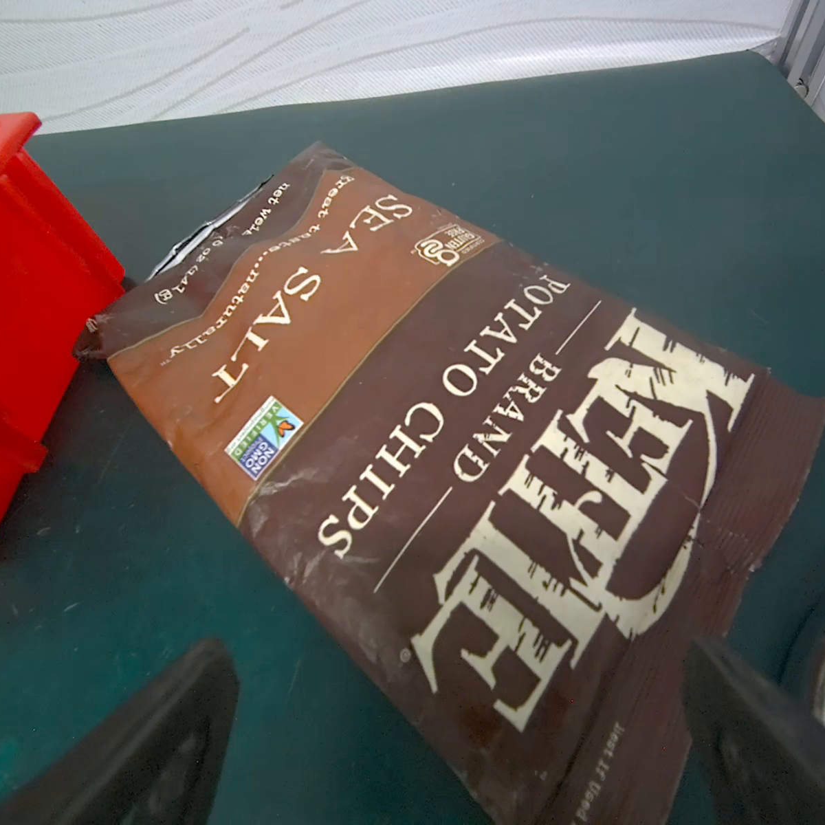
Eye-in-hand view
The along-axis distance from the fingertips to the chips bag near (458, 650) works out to 3.0 cm.
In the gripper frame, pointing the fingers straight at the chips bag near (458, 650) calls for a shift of 0.1 cm right and 3.5 cm down.
